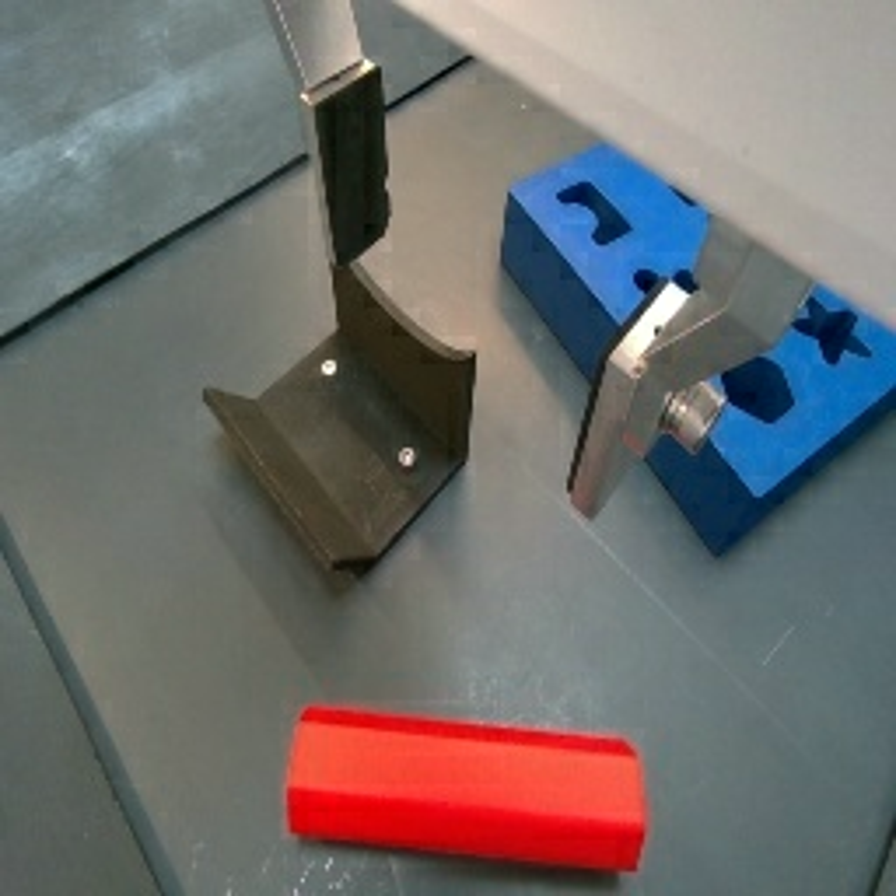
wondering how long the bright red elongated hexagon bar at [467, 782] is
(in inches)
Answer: 6.0 in
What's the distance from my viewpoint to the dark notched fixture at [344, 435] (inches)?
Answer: 13.5 in
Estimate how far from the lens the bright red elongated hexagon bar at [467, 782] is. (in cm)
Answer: 22.9 cm
